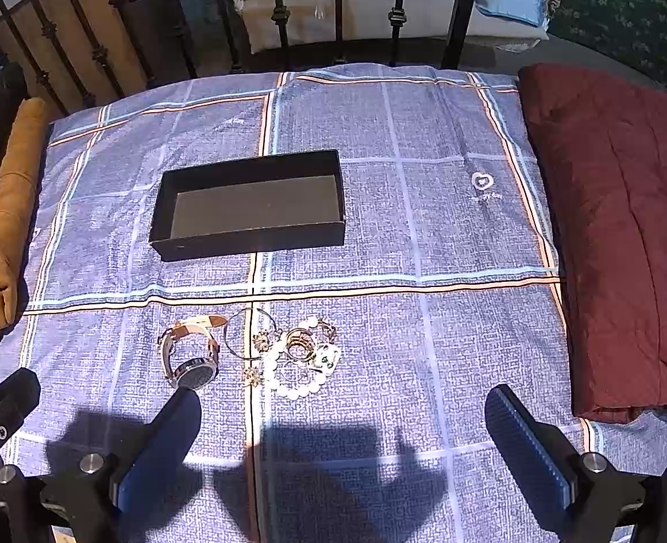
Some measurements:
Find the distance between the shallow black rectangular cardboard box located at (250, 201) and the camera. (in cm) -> ~38.6 cm
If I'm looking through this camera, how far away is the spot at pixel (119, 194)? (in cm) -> ~39.7 cm
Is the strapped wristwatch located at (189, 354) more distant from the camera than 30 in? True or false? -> false
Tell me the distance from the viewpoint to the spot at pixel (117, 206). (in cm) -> ~38.7 cm
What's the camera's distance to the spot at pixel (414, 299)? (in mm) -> ~329 mm
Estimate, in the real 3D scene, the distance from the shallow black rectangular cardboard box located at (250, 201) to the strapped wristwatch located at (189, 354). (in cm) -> ~18.0 cm
